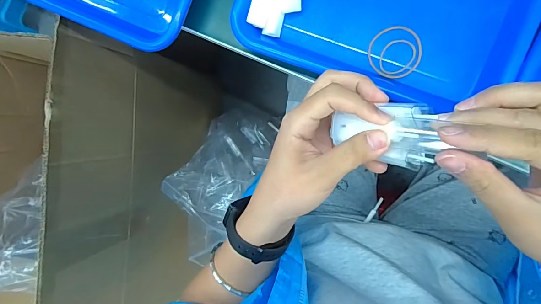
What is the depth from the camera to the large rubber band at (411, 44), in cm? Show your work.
Opposite edges: (366, 51), (422, 51)
Real size parallel to the image plane ≈ 5.2 cm
Size in pixels = 422 - 366 = 56 px
Focal length ≈ 340 px
Depth = focal length * real size / size in pixels = 340 * 5.2 / 56 = 31.6 cm
